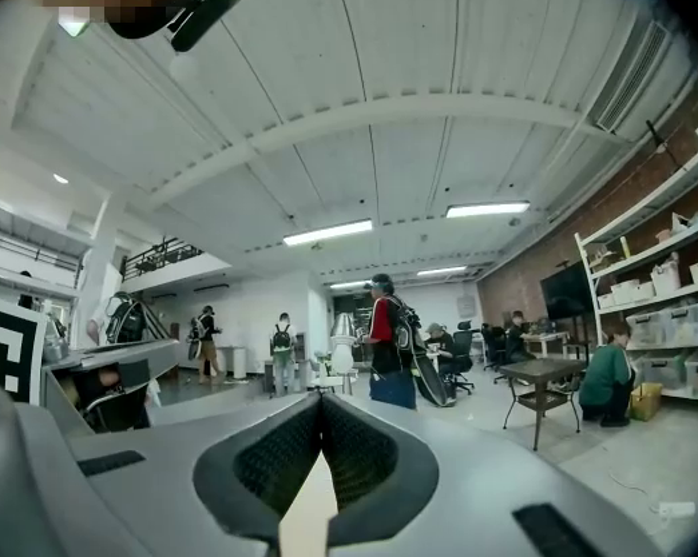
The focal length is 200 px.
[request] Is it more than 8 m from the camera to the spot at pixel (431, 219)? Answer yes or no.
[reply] no
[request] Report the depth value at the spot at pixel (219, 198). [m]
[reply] 2.26
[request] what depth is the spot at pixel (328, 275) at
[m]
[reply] 5.67
